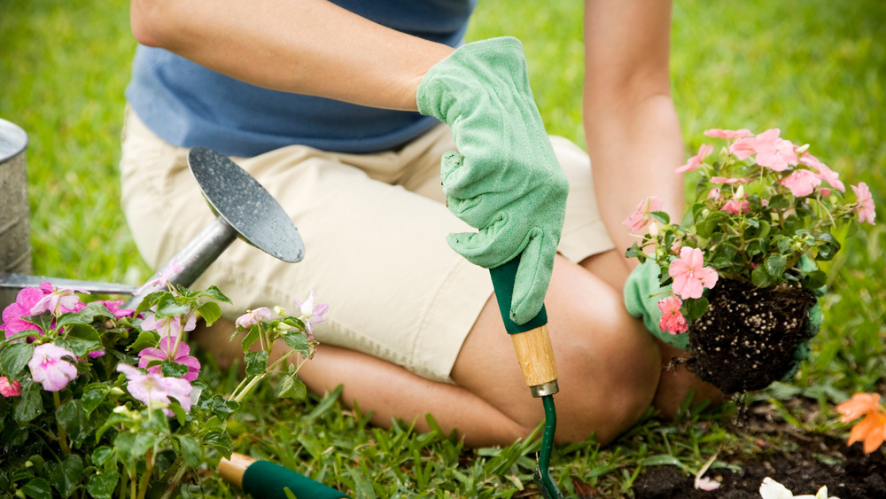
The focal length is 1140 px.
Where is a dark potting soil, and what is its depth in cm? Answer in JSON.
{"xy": [748, 334], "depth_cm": 87.5}
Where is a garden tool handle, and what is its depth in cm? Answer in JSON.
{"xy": [526, 335], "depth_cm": 81.2}
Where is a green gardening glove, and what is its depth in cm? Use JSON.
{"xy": [500, 166], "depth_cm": 79.2}
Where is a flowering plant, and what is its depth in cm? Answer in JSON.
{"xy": [746, 222], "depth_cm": 84.0}
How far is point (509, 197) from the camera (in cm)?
80.5
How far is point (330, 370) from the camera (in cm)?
103.5
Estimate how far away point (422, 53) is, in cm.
85.9
